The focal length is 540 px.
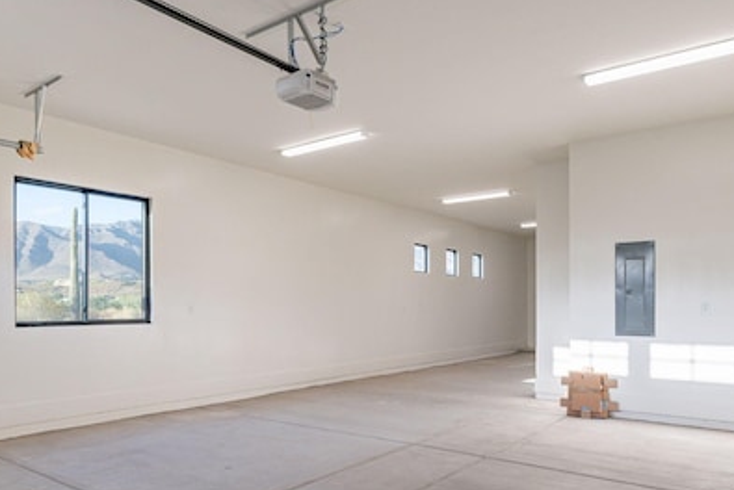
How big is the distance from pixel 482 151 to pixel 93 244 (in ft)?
16.6

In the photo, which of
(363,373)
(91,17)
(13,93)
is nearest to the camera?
(91,17)

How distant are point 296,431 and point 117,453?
5.74 ft

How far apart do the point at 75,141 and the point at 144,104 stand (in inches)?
45.0

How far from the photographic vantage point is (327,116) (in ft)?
20.2

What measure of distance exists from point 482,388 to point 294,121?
16.7 feet

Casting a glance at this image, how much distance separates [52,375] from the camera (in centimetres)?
563

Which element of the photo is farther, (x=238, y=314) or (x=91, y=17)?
(x=238, y=314)

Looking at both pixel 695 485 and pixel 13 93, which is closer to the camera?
pixel 695 485

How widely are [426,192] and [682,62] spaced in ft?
18.4

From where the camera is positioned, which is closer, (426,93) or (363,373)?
(426,93)

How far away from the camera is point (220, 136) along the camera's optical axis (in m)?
6.69

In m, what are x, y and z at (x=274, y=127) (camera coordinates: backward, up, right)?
(-6.38, 1.33, -1.08)

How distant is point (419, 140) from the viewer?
703 cm

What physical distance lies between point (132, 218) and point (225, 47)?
3.15m

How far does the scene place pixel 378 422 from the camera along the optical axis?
6011mm

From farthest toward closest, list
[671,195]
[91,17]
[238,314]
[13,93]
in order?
[238,314], [671,195], [13,93], [91,17]

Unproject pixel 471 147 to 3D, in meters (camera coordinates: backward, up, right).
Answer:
(-7.39, 1.25, 1.35)

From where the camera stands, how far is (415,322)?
37.6ft

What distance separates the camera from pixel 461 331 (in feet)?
42.4

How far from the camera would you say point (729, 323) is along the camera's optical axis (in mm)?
5956

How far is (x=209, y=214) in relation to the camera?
7.50 meters

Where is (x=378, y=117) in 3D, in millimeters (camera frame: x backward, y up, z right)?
(-6199, 1377, 106)
